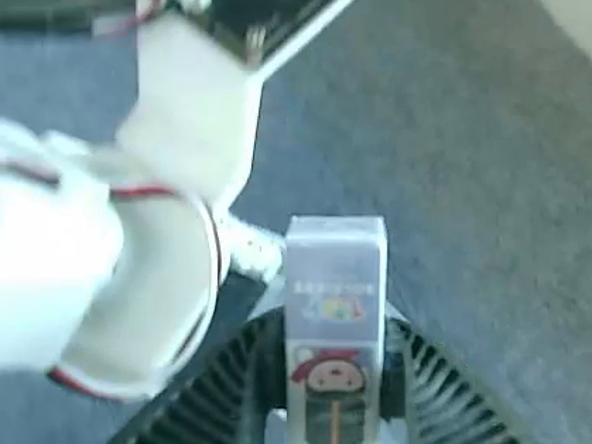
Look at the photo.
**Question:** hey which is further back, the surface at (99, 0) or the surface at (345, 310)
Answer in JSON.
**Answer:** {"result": "surface at (99, 0)"}

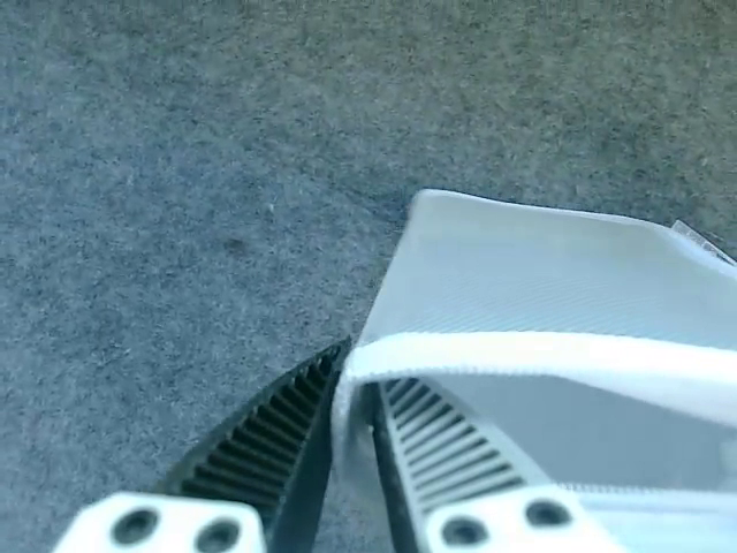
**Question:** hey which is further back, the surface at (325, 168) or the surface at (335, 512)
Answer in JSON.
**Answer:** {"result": "surface at (325, 168)"}

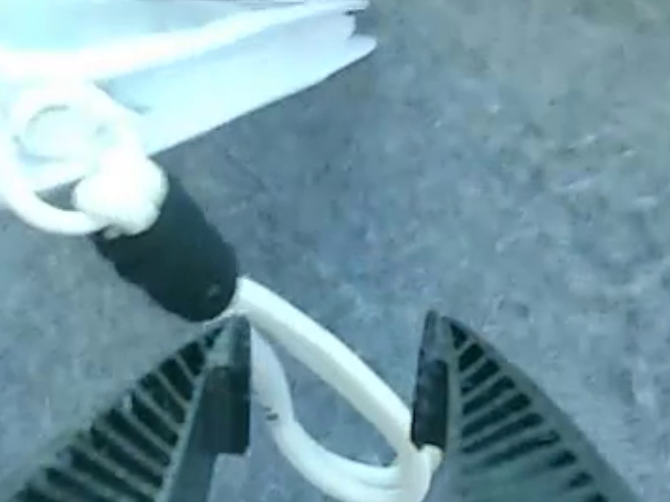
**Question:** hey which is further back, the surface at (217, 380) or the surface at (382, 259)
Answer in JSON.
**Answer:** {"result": "surface at (382, 259)"}

